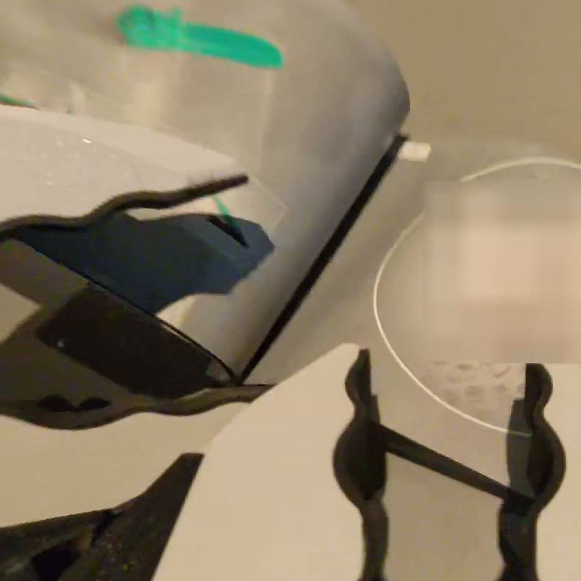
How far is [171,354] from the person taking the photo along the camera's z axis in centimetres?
23.6

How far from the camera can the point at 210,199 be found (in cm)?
19.4

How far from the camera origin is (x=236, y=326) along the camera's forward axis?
190 mm

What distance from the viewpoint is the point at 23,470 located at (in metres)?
0.145

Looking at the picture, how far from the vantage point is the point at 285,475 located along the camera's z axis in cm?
8.8

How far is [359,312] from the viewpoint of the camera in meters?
0.207

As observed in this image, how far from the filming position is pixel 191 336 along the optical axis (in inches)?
7.19

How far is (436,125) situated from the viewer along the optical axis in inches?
10.12

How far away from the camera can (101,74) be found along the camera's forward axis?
8.25 inches
